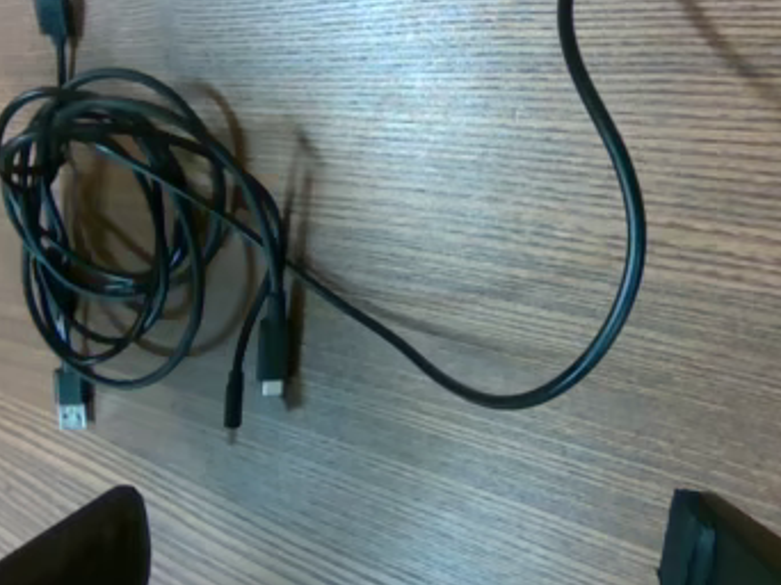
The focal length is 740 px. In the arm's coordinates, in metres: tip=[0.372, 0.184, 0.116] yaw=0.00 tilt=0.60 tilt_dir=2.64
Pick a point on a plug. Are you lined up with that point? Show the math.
Plug: pixel (71, 385)
Going straight down, the gripper lands at: (656, 322)
Offset right in the image ≈ -0.264 m
Offset up in the image ≈ -0.065 m
Image right, in the arm's axes = (cos(yaw), sin(yaw)) = (cos(0.00), sin(0.00)) = (1.000, 0.000)
Image up, in the arm's axes = (-sin(yaw), cos(yaw)) = (0.000, 1.000)
Move = offset right × image right + offset up × image up = -0.264 × (1.000, 0.000) + (-0.065) × (0.000, 1.000) = (-0.264, -0.065) m
New position = tip + move = (0.372, 0.184) + (-0.264, -0.065) = (0.108, 0.119) m
Length of the move = √((-0.264)² + (-0.065)²) = 0.272 m
Lined up (within 0.02 m)? 0.272 ≥ 0.02, so no
